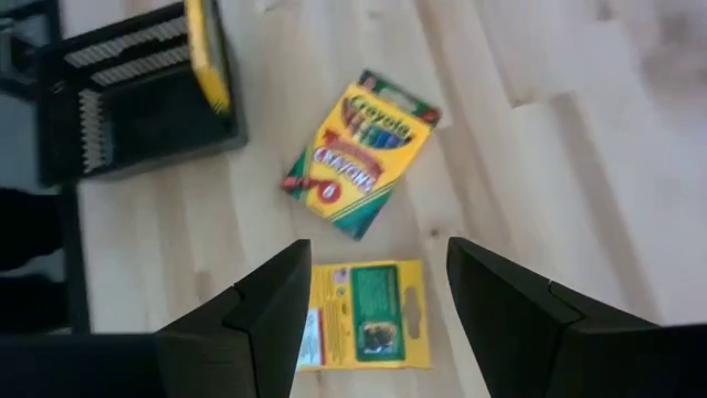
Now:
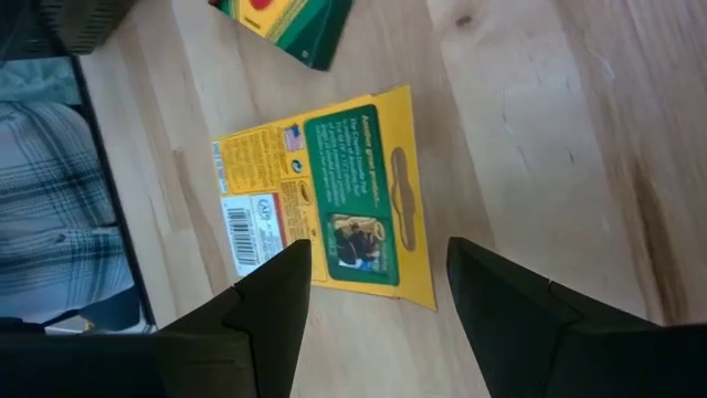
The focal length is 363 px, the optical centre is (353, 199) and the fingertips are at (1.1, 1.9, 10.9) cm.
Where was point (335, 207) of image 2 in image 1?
[365, 317]
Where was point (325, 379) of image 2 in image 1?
out of view
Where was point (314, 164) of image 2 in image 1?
[354, 292]
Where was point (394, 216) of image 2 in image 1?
[404, 321]
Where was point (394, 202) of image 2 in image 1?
[405, 314]
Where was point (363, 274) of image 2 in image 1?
[381, 356]
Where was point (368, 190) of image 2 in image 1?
[388, 308]
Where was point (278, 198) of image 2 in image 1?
[322, 312]
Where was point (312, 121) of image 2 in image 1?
[355, 268]
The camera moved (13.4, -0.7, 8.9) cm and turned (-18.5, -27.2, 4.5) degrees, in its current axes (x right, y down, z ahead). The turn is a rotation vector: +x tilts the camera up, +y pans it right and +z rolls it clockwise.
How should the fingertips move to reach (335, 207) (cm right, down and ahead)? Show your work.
Match in image 1: (365, 317)
Lens distortion: small
With the camera's turn undone = (365, 317) rotated by (18.5, 27.2, -4.5) degrees = (556, 193)
Disparity in x = 556 − 335 = 221 px
Pixels from centre = 556 − 353 = 203 px
Depth = (focal length × move right − pixels from centre × move ahead) / disparity = (363 × 13.4 − 203 × 8.9) / 221 = (4864.2 − 1806.7) / 221 = 3057.5 / 221 = 13.8 cm
Right of the camera = (x − centre x) × depth / focal length = (335 − 353) × 13.8 / 363 = -0.7 cm
Down from the camera = (y − centre y) × depth / focal length = (207 − 199) × 13.8 / 363 = 0.3 cm
Offset = (right, down, depth) − fingertips = (-0.7, 0.3, 13.8) − (1.1, 1.9, 10.9) = (-1.8, -1.6, 2.9) cm
Between the fingers? no
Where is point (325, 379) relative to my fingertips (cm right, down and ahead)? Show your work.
Match in image 1: out of view, so can't triangulate
Depth ≈ 17.5 cm
Right of the camera = (x − centre x) × depth / focal length = (325 − 353) × 17.5 / 363 = -1.3 cm
Down from the camera = (y − centre y) × depth / focal length = (379 − 199) × 17.5 / 363 = 8.7 cm
Offset = (right, down, depth) − fingertips = (-1.3, 8.7, 17.5) − (1.1, 1.9, 10.9) = (-2.4, 6.8, 6.6) cm
Between the fingers? no
